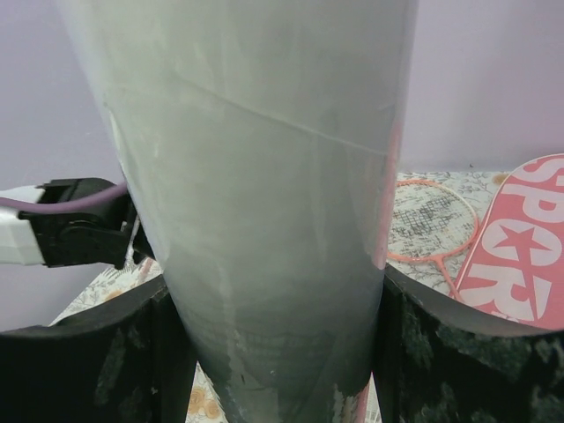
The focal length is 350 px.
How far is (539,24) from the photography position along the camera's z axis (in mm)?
521

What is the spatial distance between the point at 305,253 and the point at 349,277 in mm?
15

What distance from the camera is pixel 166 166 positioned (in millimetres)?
63

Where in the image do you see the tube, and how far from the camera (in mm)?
[265,176], 61 mm

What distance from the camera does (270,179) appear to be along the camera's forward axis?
2.43 inches

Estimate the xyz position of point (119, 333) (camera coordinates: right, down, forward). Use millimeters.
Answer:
(-34, 24, 70)

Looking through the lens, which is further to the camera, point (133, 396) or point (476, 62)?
point (476, 62)

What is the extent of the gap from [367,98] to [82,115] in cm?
97.1

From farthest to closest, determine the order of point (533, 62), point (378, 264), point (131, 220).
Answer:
point (533, 62), point (131, 220), point (378, 264)

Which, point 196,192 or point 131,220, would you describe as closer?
point 196,192

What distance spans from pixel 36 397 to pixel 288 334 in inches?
1.88

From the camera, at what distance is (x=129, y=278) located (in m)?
0.798

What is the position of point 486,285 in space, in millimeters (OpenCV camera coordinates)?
(284, 100, 482)

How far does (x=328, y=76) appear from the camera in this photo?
0.184 ft

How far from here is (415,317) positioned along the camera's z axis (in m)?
0.082

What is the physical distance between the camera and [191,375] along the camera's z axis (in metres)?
0.119

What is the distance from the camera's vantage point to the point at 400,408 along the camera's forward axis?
0.093m

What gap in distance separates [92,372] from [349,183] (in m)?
0.058
